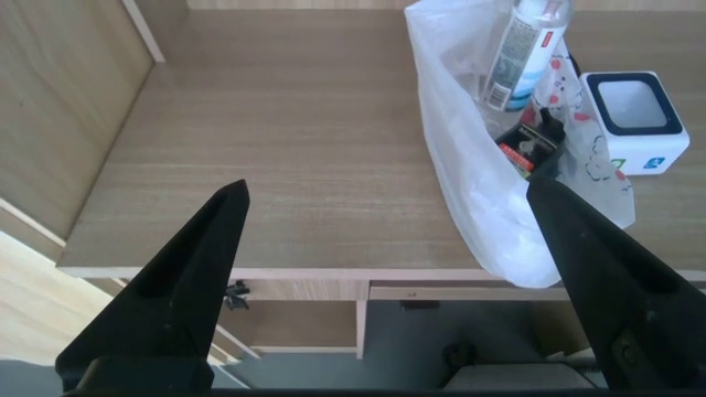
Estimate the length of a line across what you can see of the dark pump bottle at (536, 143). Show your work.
True size ≈ 6.6 cm
Endpoints: (522, 124), (557, 171)
Size in the image = √((557 - 522)² + (171 - 124)²) = 59 px
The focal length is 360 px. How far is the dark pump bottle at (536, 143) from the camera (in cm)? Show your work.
Distance from the camera = focal length × true size / size in the image = 360 × 6.6 / 59 = 40.3 cm
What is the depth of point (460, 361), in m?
0.980
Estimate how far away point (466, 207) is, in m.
0.334
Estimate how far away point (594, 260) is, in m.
0.095
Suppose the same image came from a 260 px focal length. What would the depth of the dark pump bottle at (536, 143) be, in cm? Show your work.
Distance from the camera = focal length × true size / size in the image = 260 × 6.6 / 59 = 29.1 cm
